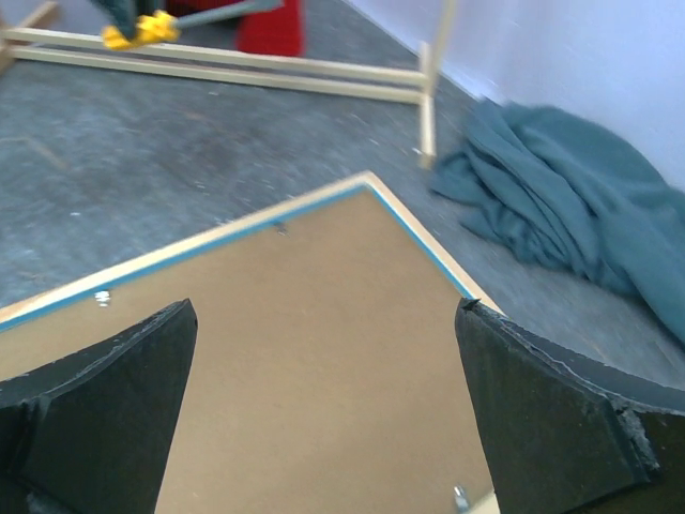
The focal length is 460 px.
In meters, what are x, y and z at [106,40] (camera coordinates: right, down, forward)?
(-0.161, -0.148, 0.310)

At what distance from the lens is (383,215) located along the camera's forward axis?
496mm

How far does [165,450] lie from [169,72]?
0.63 meters

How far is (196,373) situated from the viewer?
369mm

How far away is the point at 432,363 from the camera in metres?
0.39

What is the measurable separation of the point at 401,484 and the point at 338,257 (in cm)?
20.9

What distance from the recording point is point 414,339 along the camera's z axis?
40.7cm

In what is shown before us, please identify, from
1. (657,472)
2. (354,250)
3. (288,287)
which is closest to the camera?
(657,472)

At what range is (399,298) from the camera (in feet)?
1.42

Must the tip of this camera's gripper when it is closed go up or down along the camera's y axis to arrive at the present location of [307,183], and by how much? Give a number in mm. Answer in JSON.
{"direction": "up", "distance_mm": 101}

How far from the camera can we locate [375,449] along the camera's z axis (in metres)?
0.35

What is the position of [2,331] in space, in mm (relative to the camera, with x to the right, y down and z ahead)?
(-285, 62, 376)

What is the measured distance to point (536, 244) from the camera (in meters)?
0.47

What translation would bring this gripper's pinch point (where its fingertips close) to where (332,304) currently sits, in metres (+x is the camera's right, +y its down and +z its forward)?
(-0.004, 0.026, 0.271)

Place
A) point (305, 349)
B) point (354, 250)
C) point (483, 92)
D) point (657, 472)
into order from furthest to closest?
point (483, 92), point (354, 250), point (305, 349), point (657, 472)

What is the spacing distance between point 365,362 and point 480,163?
0.912ft

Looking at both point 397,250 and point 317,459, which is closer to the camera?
point 317,459

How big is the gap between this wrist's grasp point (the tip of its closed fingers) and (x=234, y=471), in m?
0.23

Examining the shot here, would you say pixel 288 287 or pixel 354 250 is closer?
pixel 288 287

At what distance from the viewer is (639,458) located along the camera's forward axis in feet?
0.20

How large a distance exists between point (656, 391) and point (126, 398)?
10.1 centimetres

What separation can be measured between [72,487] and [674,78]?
1.983 feet

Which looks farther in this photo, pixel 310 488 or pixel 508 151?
pixel 508 151

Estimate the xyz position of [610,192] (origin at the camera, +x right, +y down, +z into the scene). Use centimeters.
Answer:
(26.3, -6.3, 45.8)

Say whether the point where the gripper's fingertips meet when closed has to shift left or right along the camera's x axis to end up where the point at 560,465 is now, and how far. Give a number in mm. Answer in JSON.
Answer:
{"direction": "right", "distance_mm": 45}

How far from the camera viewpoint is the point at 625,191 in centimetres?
47.8

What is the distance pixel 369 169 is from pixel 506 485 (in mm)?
475
